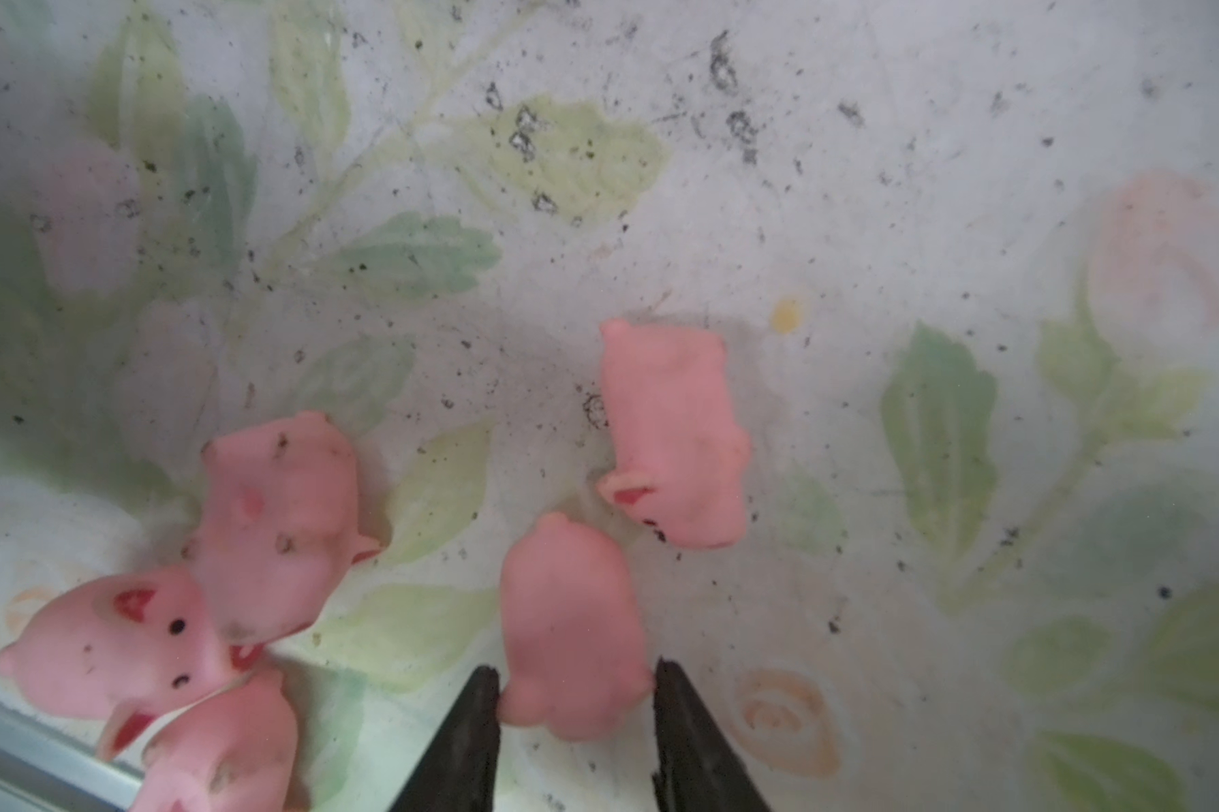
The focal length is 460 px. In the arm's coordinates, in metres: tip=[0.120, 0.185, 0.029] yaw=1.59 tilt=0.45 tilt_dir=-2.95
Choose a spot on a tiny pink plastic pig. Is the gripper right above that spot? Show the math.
Tiny pink plastic pig: at (572, 622)
Going straight down, the gripper lands at: (569, 689)
Error right in the image ≈ 0.000 m
Error up in the image ≈ 0.013 m
Image right, in the arm's axes = (cos(yaw), sin(yaw)) = (cos(1.59), sin(1.59)) = (-0.019, 1.000)
Image up, in the arm's axes = (-sin(yaw), cos(yaw)) = (-1.000, -0.019)
Move = error right × image right + error up × image up = 0.000 × (-0.019, 1.000) + 0.013 × (-1.000, -0.019) = (-0.013, 0.000) m
Target = tip + move = (0.120, 0.185) + (-0.013, 0.000) = (0.107, 0.185) m
Length of the move = √((-0.013)² + 0.000²) = 0.013 m
Lined up (within 0.02 m)? 0.013 < 0.02, so yes
